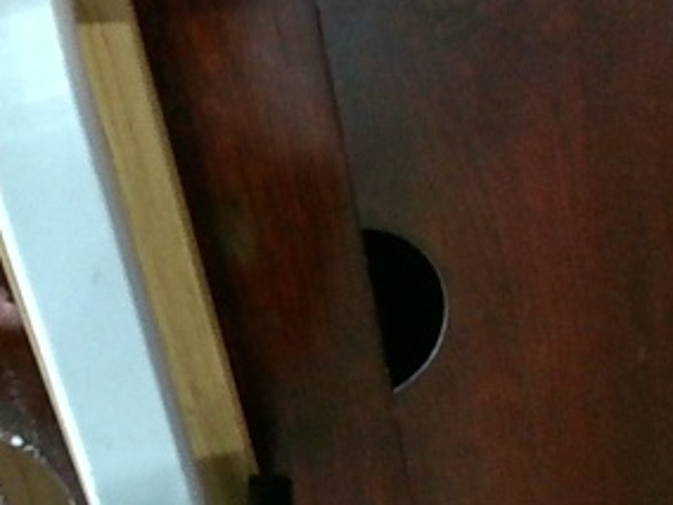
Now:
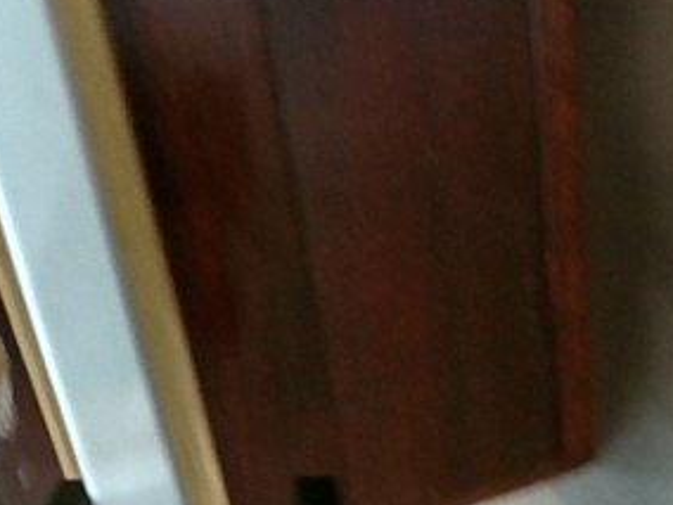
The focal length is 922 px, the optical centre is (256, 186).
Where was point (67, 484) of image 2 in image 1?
on the gripper
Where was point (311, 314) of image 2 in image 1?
out of view
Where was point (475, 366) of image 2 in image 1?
out of view
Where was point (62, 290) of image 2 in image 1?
moved
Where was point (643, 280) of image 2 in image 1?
out of view
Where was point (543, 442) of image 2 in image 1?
out of view
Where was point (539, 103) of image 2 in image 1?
out of view
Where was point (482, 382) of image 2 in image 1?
out of view
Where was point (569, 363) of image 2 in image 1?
out of view
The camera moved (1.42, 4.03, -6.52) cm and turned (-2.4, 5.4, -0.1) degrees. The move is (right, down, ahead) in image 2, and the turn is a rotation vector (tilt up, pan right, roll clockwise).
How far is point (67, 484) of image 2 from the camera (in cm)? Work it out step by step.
Same point in image 1: it moves with the camera, so can't triangulate
Depth: about 15.3 cm
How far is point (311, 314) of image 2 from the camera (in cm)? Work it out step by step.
Same point in image 1: out of view, so can't triangulate
Depth: about 29.9 cm
